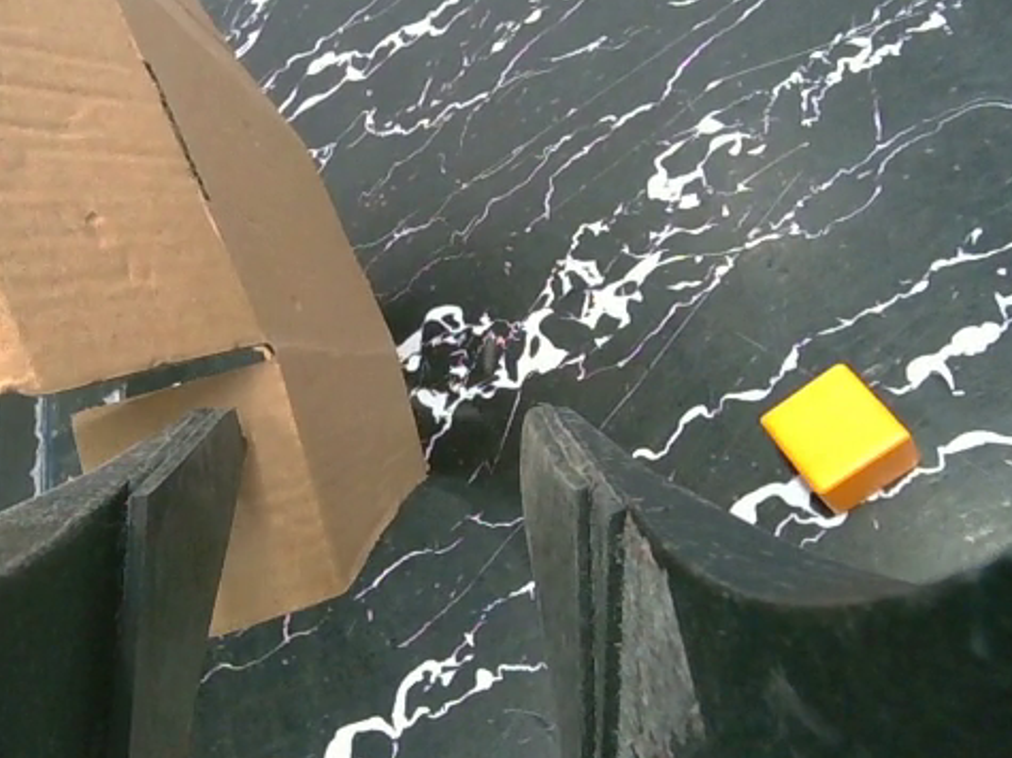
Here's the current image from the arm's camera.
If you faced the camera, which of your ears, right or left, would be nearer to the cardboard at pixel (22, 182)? right
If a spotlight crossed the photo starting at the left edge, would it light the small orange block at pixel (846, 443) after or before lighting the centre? after
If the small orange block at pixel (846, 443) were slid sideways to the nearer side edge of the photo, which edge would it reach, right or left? right
